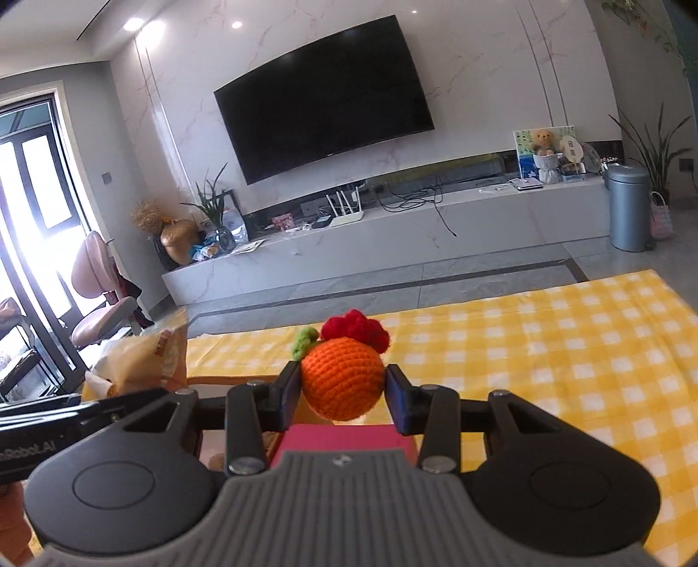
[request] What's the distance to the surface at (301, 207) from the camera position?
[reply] 1.96 metres
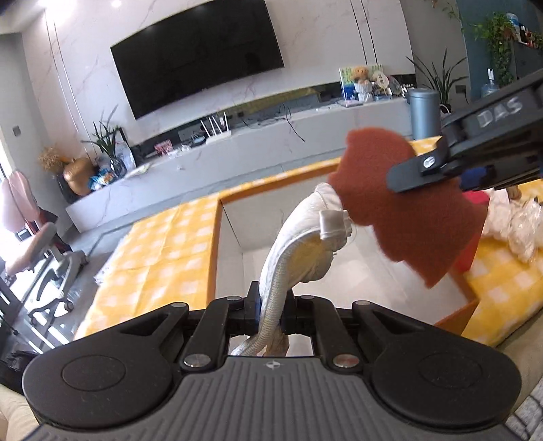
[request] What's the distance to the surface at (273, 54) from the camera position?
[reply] 1.43 metres
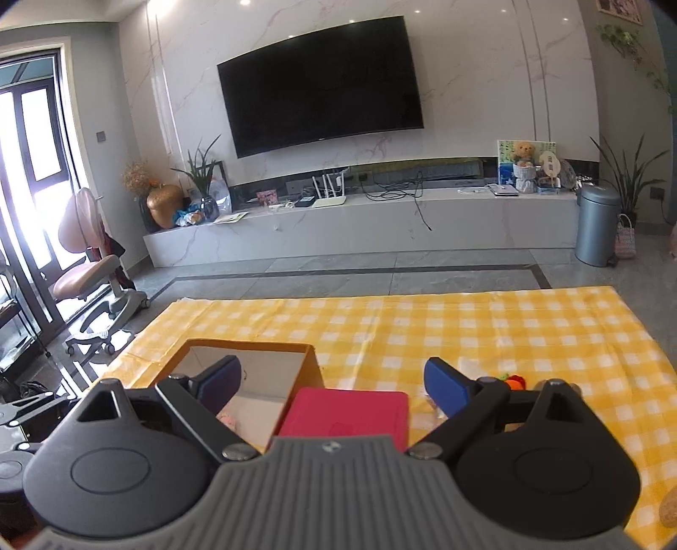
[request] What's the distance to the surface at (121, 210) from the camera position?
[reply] 2.08 metres
